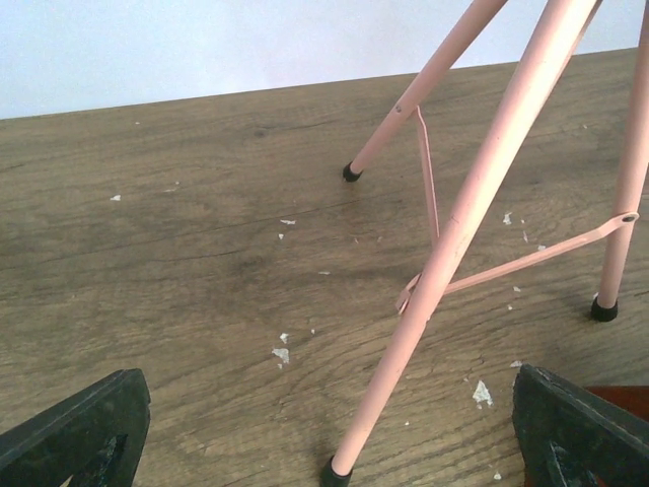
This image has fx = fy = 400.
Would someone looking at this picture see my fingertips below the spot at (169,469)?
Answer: no
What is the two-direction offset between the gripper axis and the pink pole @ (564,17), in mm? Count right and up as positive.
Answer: 78, 86
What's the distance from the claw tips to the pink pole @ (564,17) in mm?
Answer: 140
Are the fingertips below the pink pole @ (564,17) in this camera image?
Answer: yes
